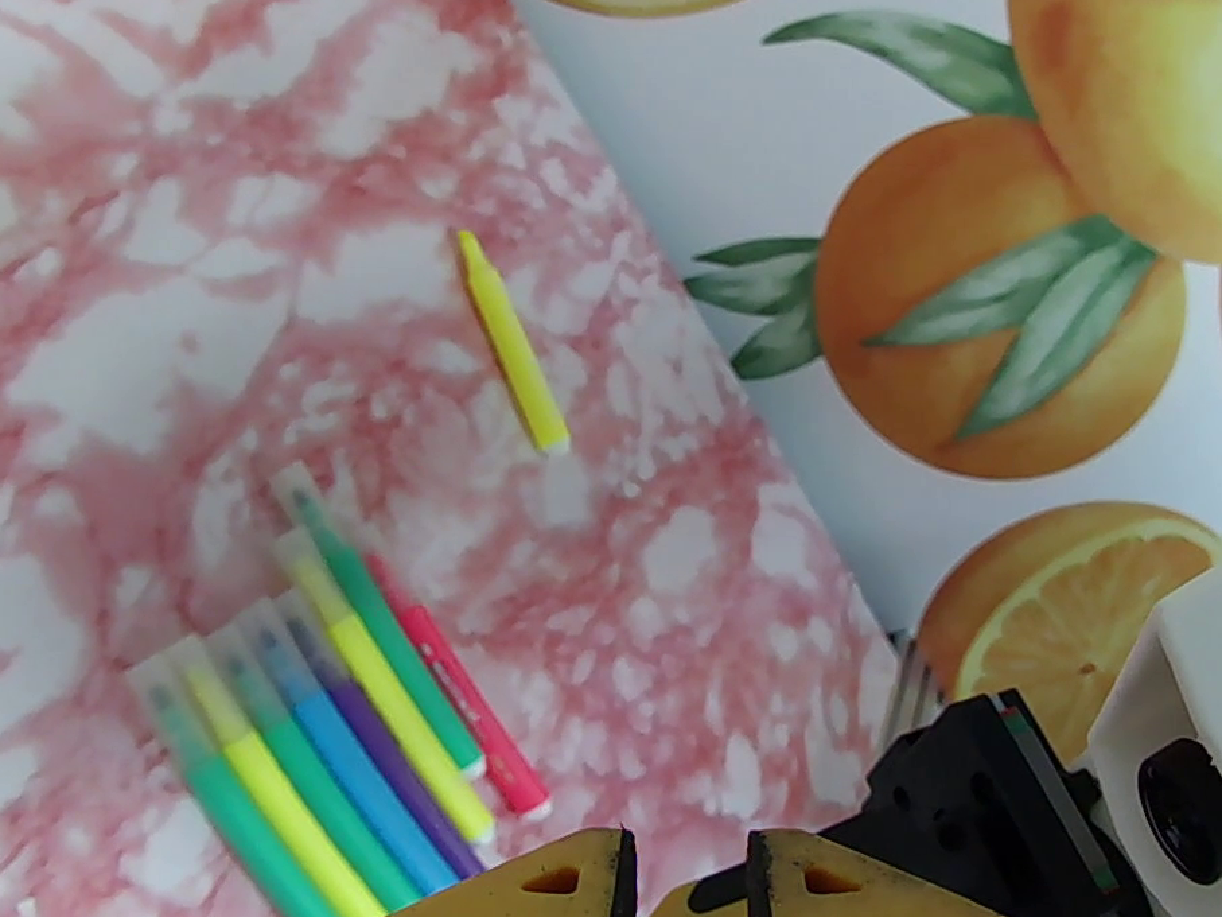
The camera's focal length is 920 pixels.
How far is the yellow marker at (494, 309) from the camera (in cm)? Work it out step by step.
Physical span ~ 12.2 cm
Opposite edges: (460, 230), (558, 453)
Apparent span = sqrt((558 - 460)**2 + (453 - 230)**2) = 244 px
Depth = focal length * physical span / apparent span = 920 * 12.2 / 244 = 46.0 cm
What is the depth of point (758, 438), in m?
0.64
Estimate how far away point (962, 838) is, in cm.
13.5
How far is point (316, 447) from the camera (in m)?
0.33
